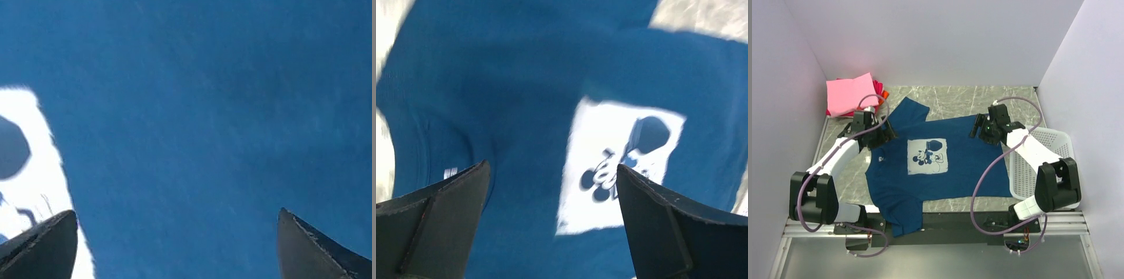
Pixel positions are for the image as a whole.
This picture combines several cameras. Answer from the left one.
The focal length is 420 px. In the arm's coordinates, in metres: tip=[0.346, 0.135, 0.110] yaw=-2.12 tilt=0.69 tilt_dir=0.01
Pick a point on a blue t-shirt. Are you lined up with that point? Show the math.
Blue t-shirt: pixel (265, 77)
Spot straight below the gripper: (249, 156)
Gap right in the picture ≈ 0.007 m
Gap up in the picture ≈ 0.044 m
Picture right, in the arm's axes = (cos(yaw), sin(yaw)) = (cos(-2.12), sin(-2.12)) = (-0.522, -0.853)
Picture up, in the arm's axes = (-sin(yaw), cos(yaw)) = (0.853, -0.522)
Move = gap right × picture right + gap up × picture up = 0.007 × (-0.522, -0.853) + 0.044 × (0.853, -0.522) = (0.034, -0.029) m
New position = tip + move = (0.346, 0.135) + (0.034, -0.029) = (0.380, 0.106) m
Length of the move = √(0.034² + (-0.029)²) = 0.045 m
Lined up (within 0.02 m)? 0.045 ≥ 0.02, so no
